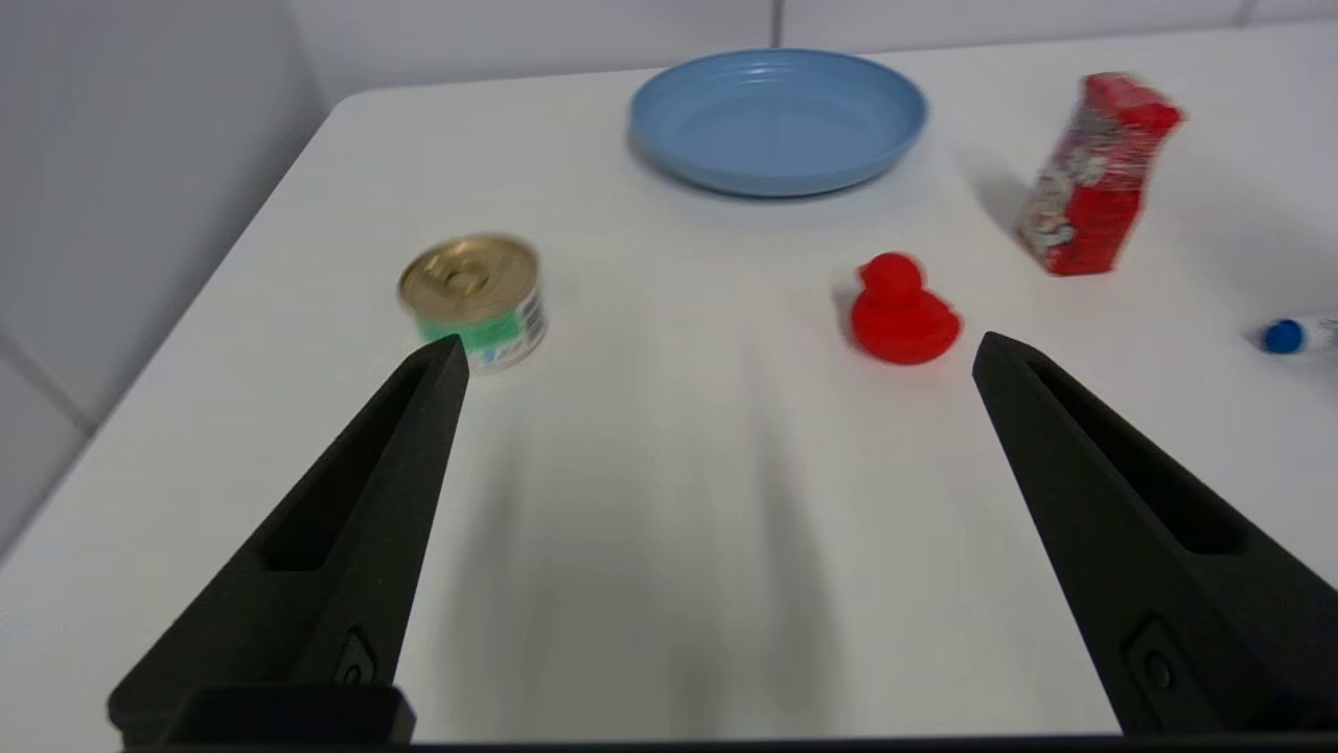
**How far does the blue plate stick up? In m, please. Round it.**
0.02

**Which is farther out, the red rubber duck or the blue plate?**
blue plate

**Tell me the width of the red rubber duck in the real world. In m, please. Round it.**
0.05

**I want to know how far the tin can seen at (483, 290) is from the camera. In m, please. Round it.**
0.31

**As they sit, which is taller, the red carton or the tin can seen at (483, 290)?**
red carton

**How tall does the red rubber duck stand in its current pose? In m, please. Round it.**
0.04

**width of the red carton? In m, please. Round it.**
0.04

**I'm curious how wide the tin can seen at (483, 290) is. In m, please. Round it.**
0.06

